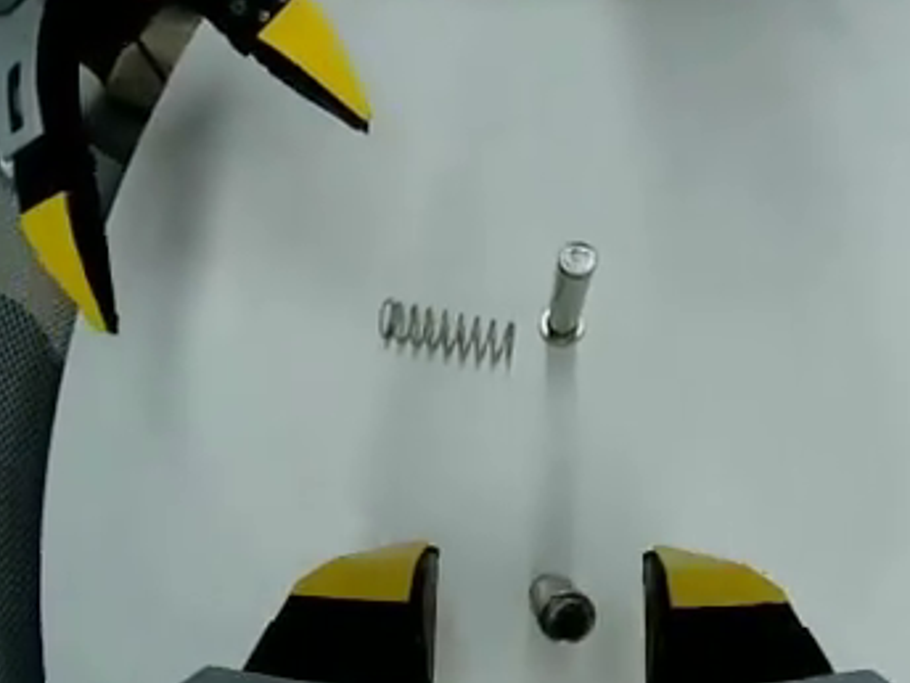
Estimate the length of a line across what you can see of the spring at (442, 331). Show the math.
Physical size ≈ 5.4 cm
Edge pixels: (380, 320), (513, 345)
Apparent size = sqrt((513 - 380)^2 + (345 - 320)^2) = 135 px
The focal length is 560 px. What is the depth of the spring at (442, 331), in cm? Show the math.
Depth = focal length * physical size / apparent size = 560 * 5.4 / 135 = 22.4 cm
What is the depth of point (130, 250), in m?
0.227
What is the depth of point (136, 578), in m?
0.170
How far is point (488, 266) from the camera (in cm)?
23.0
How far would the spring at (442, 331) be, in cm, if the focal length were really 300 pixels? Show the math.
Depth = focal length * physical size / apparent size = 300 * 5.4 / 135 = 12.0 cm
